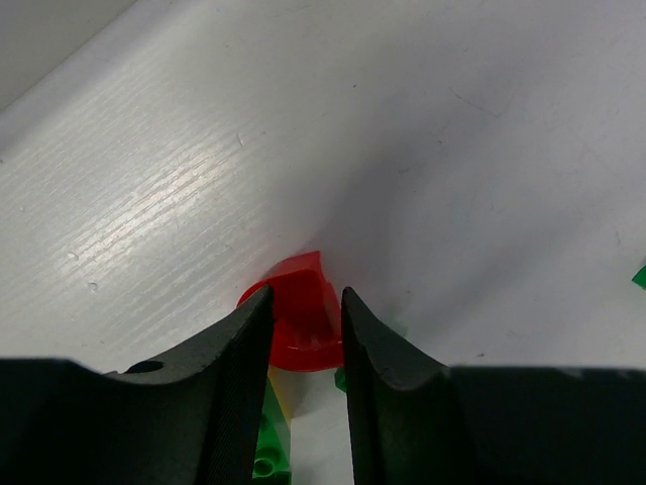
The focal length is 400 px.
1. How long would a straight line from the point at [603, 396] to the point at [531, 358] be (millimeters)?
Approx. 167 mm
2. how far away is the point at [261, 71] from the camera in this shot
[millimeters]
Approx. 143 mm
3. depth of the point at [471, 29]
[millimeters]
Approx. 143 mm
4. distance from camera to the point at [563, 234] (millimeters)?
Approx. 164 mm
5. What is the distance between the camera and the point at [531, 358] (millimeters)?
Approx. 178 mm
